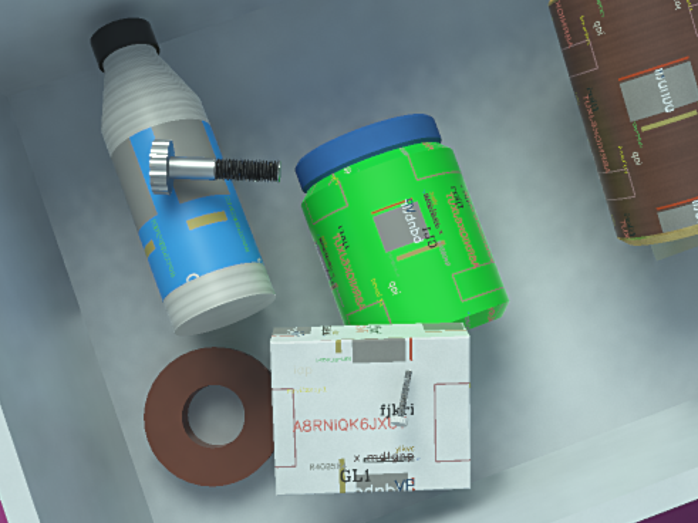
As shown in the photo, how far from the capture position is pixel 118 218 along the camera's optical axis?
1.875 feet

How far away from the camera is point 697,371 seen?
0.560 metres

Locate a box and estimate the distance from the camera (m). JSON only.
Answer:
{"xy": [358, 404], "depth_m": 0.459}

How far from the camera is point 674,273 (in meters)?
0.565

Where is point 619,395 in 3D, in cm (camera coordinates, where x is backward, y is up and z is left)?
(-55.9, -7.1, -14.4)

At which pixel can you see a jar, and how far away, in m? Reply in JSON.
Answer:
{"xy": [398, 228], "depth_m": 0.488}

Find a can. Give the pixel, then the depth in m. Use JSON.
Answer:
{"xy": [654, 100], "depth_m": 0.456}

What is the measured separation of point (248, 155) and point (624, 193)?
0.675 feet

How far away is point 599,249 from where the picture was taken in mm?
567

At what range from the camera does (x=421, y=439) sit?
1.516 ft

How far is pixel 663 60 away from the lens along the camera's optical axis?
45.3cm

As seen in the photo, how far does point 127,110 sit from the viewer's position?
18.92 inches

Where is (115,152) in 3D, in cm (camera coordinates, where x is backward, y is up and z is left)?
(-48.6, 4.9, 10.6)

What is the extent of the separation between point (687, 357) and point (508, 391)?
0.321 ft

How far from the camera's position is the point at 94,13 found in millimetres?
510
